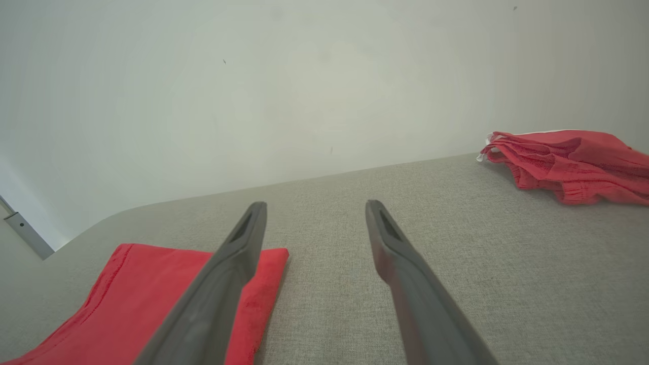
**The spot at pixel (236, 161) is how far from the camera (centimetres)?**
Roughly 66.3 cm

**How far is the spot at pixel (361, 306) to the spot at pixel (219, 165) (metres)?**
Roughly 0.597 m

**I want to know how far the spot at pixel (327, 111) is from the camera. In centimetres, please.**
Roughly 57.0 cm

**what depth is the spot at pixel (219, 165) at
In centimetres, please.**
Roughly 67.4 cm

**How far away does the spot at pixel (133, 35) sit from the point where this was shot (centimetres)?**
Roughly 54.9 cm

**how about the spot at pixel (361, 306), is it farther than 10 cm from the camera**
Yep

